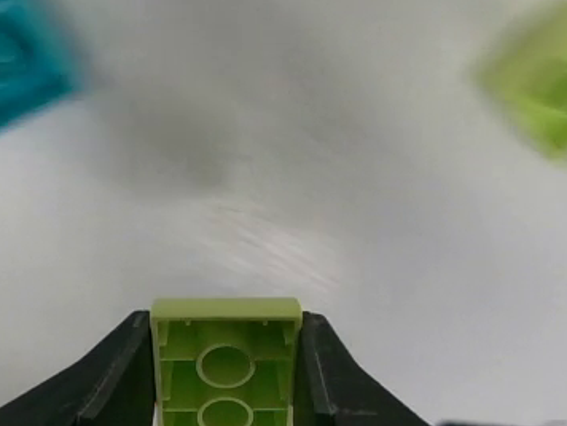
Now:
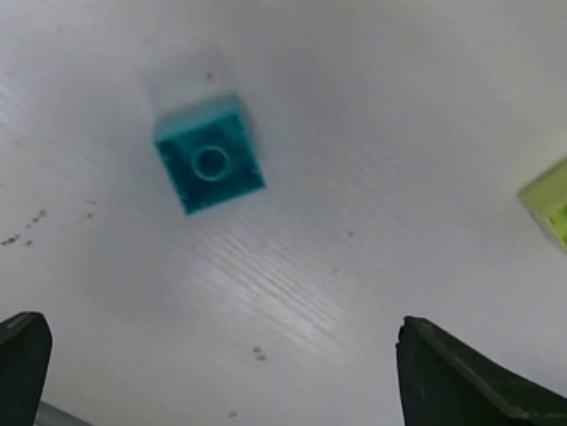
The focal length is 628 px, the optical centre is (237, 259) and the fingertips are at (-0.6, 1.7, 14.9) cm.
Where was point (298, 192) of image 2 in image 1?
[146, 99]
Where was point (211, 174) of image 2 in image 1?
out of view
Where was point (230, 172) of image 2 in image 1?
[22, 73]
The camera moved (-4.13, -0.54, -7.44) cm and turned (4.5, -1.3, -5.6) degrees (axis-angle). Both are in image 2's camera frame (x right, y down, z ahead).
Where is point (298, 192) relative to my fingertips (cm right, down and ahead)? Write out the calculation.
In image 1: (146, 99)
Lens distortion: small
Without the rotation = (146, 99) rotated by (-4.5, 1.3, 5.6) degrees = (175, 144)
Parallax in x = 175 − 298 = -123 px
Pixels from centre = 175 − 237 = -62 px
Depth = (focal length × move right − pixels from centre × move ahead) ÷ parallax = (628 × (-4.13) − (-62) × (-7.44)) ÷ (-123) = (-2593.64 − 461.28) ÷ (-123) = -3054.92 ÷ (-123) = 24.8 cm
Right of the camera = (x − centre x) × depth ÷ focal length = (298 − 237) × 24.8 ÷ 628 = 2.4 cm
Down from the camera = (y − centre y) × depth ÷ focal length = (192 − 259) × 24.8 ÷ 628 = -2.6 cm
Offset = (right, down, depth) − fingertips = (2.4, -2.6, 24.8) − (-0.6, 1.7, 14.9) = (3.0, -4.3, 9.9) cm
Between the fingers? no
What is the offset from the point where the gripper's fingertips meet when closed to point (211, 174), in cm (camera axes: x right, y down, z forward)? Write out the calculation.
In image 1: out of view, so can't triangulate
Depth ≈ 22.5 cm
Right of the camera = (x − centre x) × depth ÷ focal length = (211 − 237) × 22.5 ÷ 628 = -0.9 cm
Down from the camera = (y − centre y) × depth ÷ focal length = (174 − 259) × 22.5 ÷ 628 = -3.0 cm
Offset = (right, down, depth) − fingertips = (-0.9, -3.0, 22.5) − (-0.6, 1.7, 14.9) = (-0.3, -4.7, 7.6) cm
Between the fingers? no
